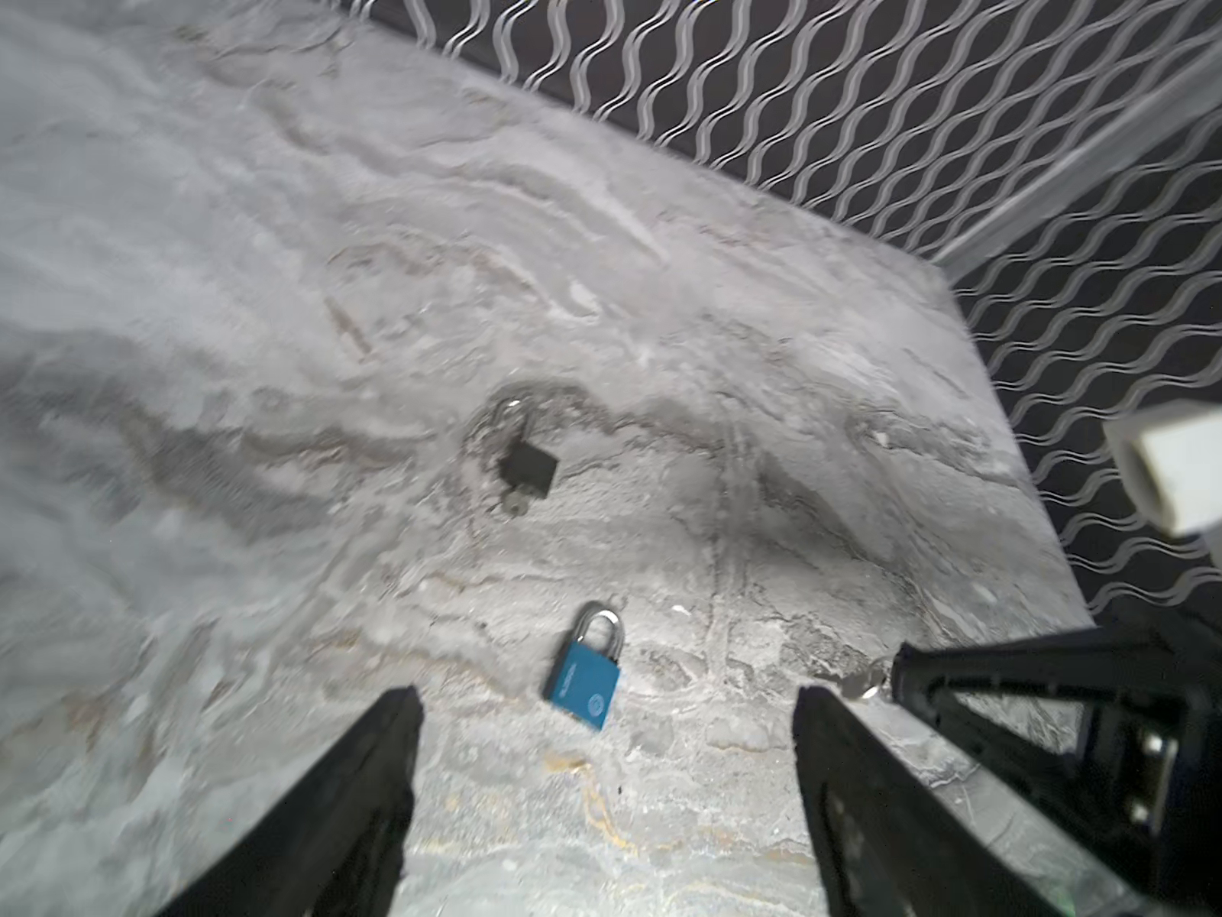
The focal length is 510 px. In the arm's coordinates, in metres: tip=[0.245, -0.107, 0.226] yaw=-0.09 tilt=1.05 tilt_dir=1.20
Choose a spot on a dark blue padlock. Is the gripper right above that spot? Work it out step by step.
Dark blue padlock: pixel (585, 679)
Spot straight below the gripper: (420, 741)
Error right in the image ≈ 0.086 m
Error up in the image ≈ 0.028 m
Image right, in the arm's axes = (cos(yaw), sin(yaw)) = (cos(-0.09), sin(-0.09)) = (0.996, -0.090)
Image up, in the arm's axes = (-sin(yaw), cos(yaw)) = (0.090, 0.996)
Move = error right * image right + error up * image up = 0.086 * (0.996, -0.090) + 0.028 * (0.090, 0.996) = (0.088, 0.020) m
New position = tip + move = (0.245, -0.107) + (0.088, 0.020) = (0.333, -0.087) m
Distance to move = sqrt(0.088^2 + 0.020^2) = 0.090 m
Lined up (within 0.02 m)? 0.090 >= 0.02, so no
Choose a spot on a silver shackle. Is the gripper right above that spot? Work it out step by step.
Silver shackle: pixel (595, 609)
Spot straight below the gripper: (420, 741)
Error right in the image ≈ 0.097 m
Error up in the image ≈ 0.069 m
Image right, in the arm's axes = (cos(yaw), sin(yaw)) = (cos(-0.09), sin(-0.09)) = (0.996, -0.090)
Image up, in the arm's axes = (-sin(yaw), cos(yaw)) = (0.090, 0.996)
Move = error right * image right + error up * image up = 0.097 * (0.996, -0.090) + 0.069 * (0.090, 0.996) = (0.103, 0.060) m
New position = tip + move = (0.245, -0.107) + (0.103, 0.060) = (0.348, -0.047) m
Distance to move = sqrt(0.103^2 + 0.060^2) = 0.119 m
Lined up (within 0.02 m)? 0.119 >= 0.02, so no
